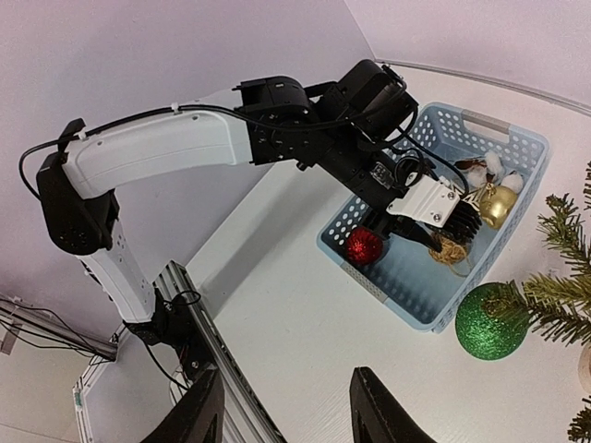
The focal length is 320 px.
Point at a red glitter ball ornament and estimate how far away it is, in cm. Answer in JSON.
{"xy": [364, 246], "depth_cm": 43.2}
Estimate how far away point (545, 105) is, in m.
0.403
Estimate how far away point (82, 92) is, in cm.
45.2
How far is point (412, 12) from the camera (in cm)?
53.6
